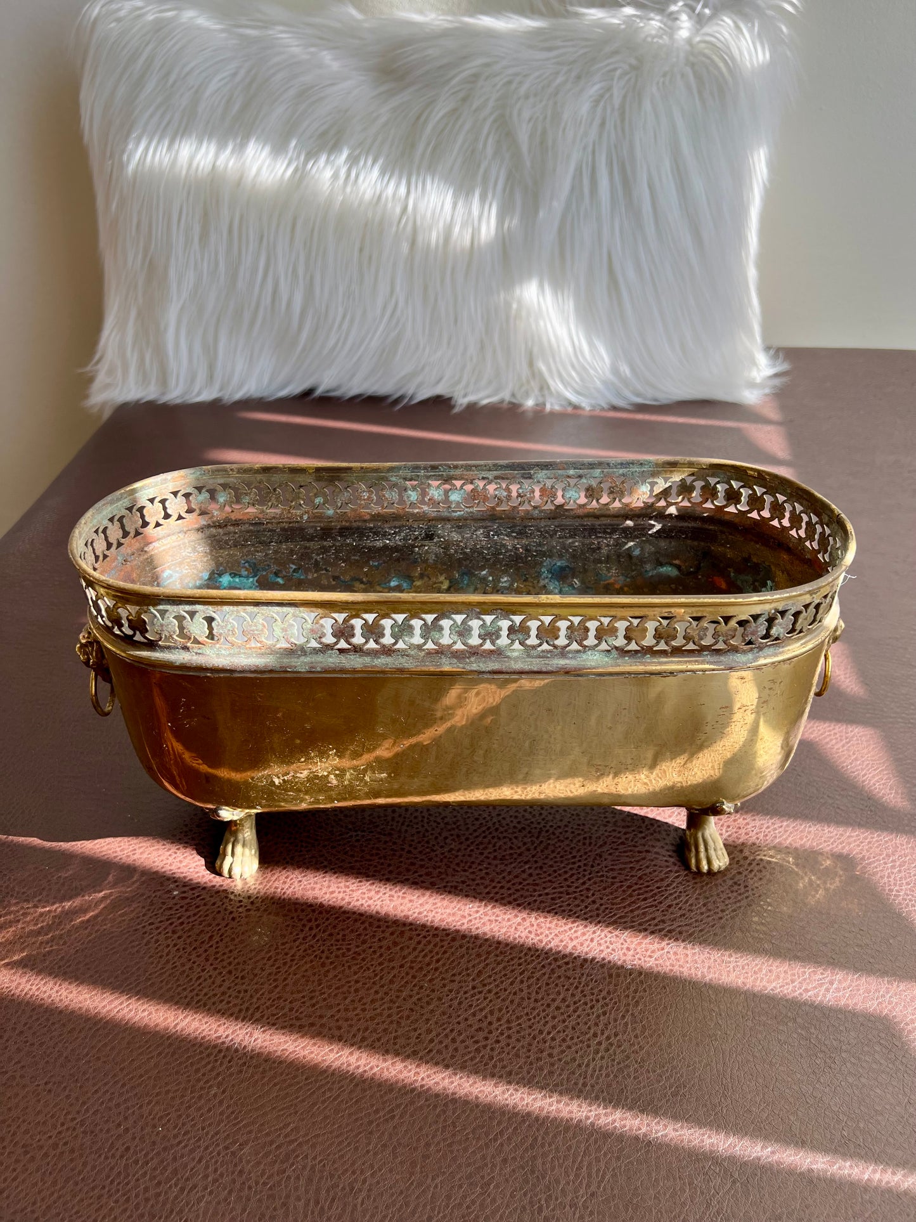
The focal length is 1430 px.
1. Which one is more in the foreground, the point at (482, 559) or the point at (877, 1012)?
The point at (877, 1012) is nearer.
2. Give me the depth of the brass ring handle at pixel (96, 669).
The brass ring handle at pixel (96, 669) sits about 22.9 inches away.
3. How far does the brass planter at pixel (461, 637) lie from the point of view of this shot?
It's about 21.2 inches away.
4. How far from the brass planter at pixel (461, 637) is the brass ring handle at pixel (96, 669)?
It's about 6.2 inches.
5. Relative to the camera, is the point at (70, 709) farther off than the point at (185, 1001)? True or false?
true
